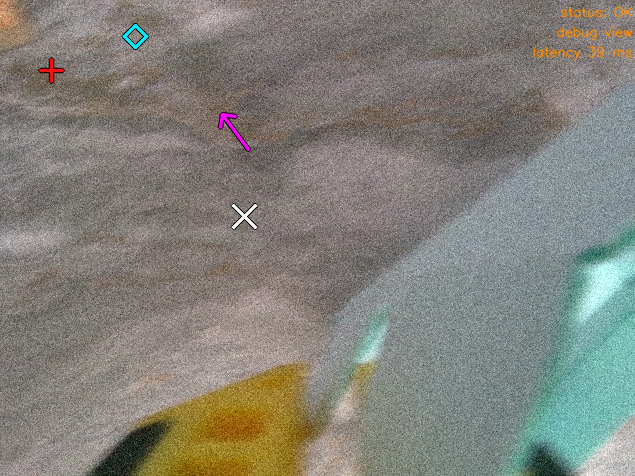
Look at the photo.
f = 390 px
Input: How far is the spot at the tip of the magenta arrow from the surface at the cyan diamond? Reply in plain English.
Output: Close to 2.7 inches.
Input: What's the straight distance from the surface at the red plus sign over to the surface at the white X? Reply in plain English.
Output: Straight line: 5.2 inches.
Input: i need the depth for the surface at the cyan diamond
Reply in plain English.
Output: About 8.5 inches.
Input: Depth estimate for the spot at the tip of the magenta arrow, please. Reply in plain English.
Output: Estimated at 8.4 inches.
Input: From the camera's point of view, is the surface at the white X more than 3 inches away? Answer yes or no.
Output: Yes
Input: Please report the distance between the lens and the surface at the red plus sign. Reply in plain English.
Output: It's about 8.2 inches away.
